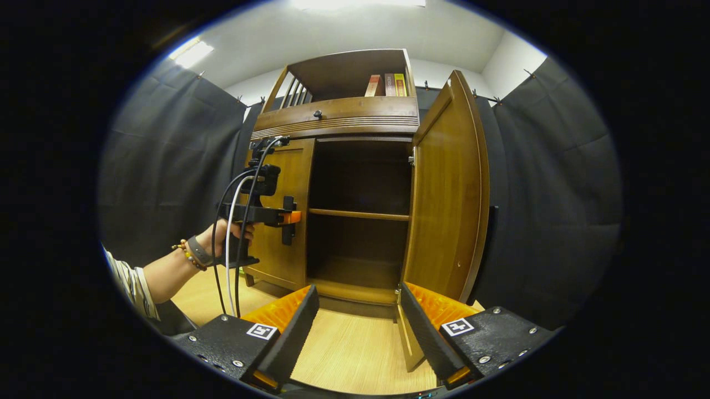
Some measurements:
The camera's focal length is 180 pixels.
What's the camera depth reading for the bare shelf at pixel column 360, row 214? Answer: 0.437 meters
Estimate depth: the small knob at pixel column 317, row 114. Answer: 0.452 meters
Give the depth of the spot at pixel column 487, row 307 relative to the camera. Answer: 0.712 meters
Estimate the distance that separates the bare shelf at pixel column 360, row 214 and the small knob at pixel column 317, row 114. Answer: 0.349 meters
